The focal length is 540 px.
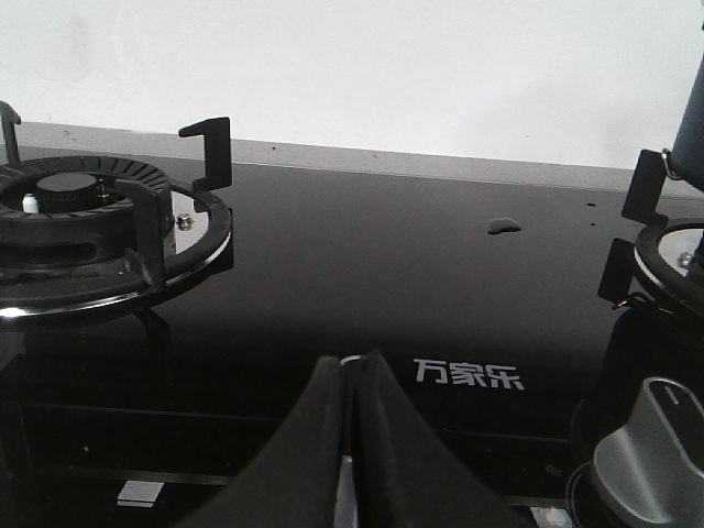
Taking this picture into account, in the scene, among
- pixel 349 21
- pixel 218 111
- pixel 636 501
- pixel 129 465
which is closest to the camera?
pixel 636 501

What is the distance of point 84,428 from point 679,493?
19.4 centimetres

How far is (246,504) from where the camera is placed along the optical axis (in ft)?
0.209

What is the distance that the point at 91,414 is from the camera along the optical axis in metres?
0.206

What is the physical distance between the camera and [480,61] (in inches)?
20.77

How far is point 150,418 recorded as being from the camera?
0.205m

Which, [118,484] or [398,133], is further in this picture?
[398,133]

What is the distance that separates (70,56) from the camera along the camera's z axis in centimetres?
53.0

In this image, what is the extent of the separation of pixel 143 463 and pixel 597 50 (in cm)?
52.2

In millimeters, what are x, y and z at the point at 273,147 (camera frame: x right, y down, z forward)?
(-80, -95, 544)

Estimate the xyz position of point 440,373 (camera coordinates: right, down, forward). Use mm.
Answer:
(39, 58, 239)

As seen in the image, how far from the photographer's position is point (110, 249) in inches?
11.07

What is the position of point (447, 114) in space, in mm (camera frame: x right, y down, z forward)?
(96, -129, 549)

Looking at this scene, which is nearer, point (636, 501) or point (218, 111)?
point (636, 501)

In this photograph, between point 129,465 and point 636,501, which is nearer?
point 636,501

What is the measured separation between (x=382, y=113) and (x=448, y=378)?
366 millimetres

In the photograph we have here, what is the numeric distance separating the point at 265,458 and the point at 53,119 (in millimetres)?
585

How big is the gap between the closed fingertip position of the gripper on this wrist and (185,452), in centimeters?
10.4

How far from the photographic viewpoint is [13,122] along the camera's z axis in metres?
0.354

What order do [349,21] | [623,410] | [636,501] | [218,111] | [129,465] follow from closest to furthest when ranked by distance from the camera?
[636,501] → [129,465] → [623,410] → [349,21] → [218,111]

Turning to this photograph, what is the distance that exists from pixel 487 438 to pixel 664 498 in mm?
63

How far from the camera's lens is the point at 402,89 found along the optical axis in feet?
1.769

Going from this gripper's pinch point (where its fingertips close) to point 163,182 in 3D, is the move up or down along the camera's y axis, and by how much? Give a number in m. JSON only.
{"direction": "up", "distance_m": 0.069}

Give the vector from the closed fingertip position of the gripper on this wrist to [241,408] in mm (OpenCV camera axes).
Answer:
(-43, 32, 95)

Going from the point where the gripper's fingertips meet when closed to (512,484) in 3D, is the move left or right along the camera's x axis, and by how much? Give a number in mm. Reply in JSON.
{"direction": "right", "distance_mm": 55}

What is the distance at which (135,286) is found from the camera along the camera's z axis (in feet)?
0.872

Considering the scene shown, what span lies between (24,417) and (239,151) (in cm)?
35.7
